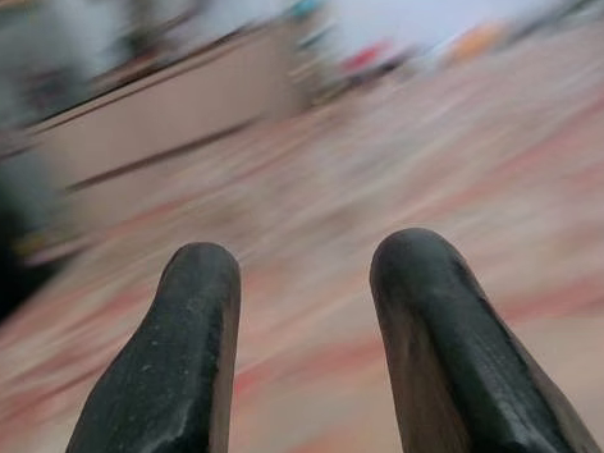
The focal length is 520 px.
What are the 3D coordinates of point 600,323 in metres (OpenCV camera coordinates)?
(0.146, 0.047, 0.257)

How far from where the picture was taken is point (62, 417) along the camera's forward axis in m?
0.341

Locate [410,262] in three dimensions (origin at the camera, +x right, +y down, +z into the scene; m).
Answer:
(0.019, 0.006, 0.091)

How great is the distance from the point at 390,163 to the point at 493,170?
0.439 feet

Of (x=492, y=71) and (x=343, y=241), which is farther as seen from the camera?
(x=492, y=71)

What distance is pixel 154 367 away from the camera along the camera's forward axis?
2.41 inches

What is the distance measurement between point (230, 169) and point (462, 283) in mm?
763

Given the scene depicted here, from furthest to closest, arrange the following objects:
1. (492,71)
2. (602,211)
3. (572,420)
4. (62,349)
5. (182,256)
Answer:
(492,71) → (62,349) → (602,211) → (182,256) → (572,420)

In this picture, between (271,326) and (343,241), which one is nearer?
(271,326)

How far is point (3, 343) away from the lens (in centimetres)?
50.0

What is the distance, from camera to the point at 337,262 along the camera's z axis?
0.405 meters

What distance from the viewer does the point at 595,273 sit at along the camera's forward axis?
292 millimetres

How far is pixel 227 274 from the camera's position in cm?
8.9

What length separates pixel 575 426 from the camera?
6.2cm

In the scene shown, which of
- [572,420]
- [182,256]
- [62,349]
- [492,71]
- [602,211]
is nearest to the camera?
[572,420]

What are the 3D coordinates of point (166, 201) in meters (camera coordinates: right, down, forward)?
(-0.209, -0.039, 0.784)

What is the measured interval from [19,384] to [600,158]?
1.638 feet

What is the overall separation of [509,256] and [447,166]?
0.622ft

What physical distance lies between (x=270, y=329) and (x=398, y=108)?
544mm

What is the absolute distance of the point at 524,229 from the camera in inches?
14.08

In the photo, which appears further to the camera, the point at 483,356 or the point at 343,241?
the point at 343,241

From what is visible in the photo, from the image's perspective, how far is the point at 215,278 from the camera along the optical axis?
8.5cm

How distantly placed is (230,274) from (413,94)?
0.810 metres
